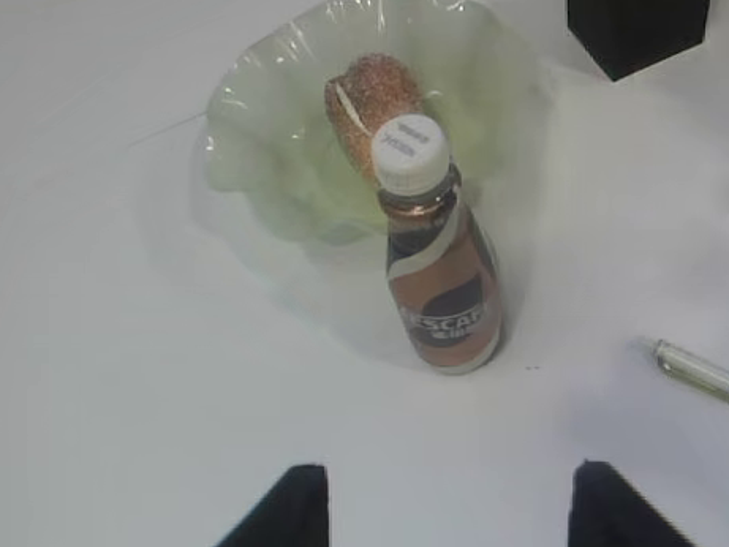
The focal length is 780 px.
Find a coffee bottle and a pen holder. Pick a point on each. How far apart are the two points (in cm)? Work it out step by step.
Coffee bottle: at (440, 261), depth ~ 35.9 cm
Pen holder: at (636, 8), depth ~ 49.7 cm
Gap across the image ~ 21.1 cm
Depth gap = 49.7 - 35.9 = 13.8 cm
Straight-line distance = sqrt(gap across the image**2 + depth gap**2) = sqrt(21.1**2 + 13.8**2) = 25.2 cm
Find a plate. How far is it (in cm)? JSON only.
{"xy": [258, 136], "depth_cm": 53.3}
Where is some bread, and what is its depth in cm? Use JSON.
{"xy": [361, 87], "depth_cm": 49.1}
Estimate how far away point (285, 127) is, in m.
0.550
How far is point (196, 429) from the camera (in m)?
0.459
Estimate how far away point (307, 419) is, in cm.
44.9
